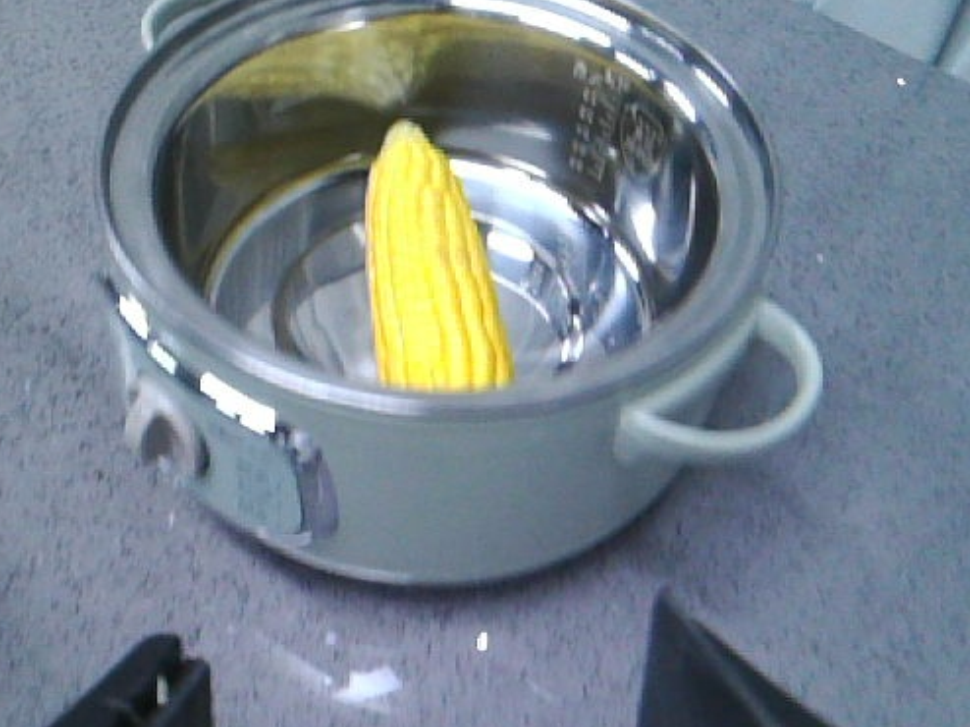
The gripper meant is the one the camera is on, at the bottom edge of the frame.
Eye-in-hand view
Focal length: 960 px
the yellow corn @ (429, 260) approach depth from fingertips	10.8 inches
